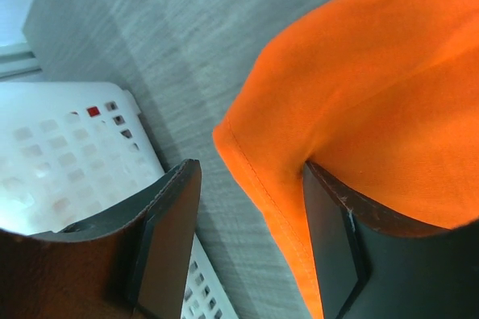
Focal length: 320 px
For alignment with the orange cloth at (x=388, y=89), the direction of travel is right.
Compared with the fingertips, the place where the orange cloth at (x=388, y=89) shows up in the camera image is higher.
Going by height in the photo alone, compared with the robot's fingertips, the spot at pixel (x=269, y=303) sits lower.
